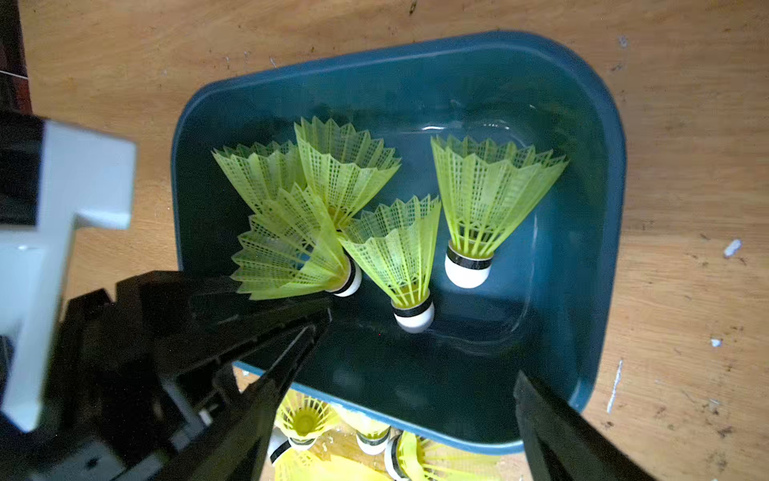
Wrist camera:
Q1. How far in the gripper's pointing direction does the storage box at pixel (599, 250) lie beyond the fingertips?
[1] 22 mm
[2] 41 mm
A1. 1

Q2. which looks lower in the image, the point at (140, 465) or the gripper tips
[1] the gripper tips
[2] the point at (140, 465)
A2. 2

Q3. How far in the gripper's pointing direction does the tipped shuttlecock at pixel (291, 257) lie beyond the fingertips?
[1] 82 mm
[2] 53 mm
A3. 1

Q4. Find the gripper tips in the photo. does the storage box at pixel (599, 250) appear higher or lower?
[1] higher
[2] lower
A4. 1

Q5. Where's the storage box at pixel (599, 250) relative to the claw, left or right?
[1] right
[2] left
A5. 1

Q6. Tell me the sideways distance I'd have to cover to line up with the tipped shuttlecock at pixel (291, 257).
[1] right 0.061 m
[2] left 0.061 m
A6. 2

